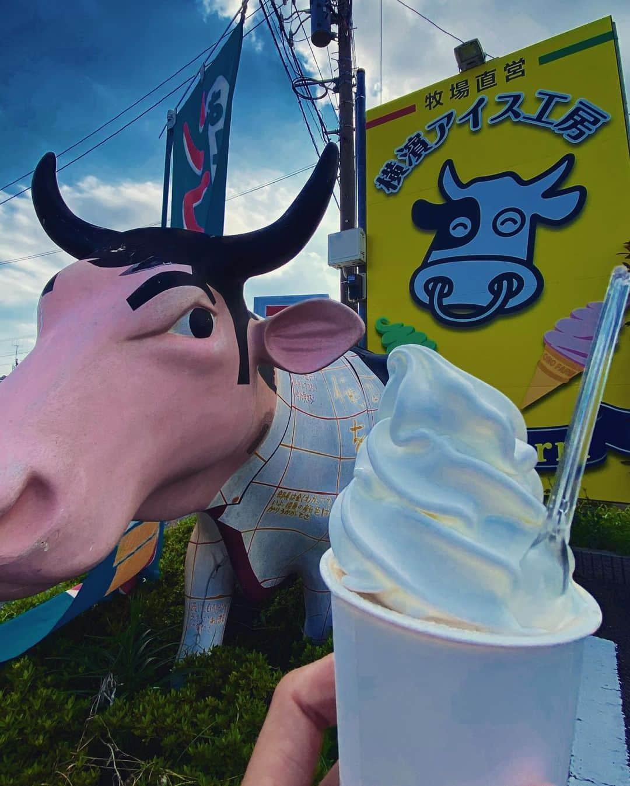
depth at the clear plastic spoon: 17.7 centimeters
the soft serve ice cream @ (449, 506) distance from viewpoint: 18.1 centimeters
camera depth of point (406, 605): 17.0 centimeters
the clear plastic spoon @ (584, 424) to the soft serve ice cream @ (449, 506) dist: 4.7 centimeters
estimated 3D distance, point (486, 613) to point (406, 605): 2.2 centimeters
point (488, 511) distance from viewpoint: 18.2 centimeters
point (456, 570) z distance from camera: 17.1 centimeters
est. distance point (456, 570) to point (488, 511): 2.2 centimeters
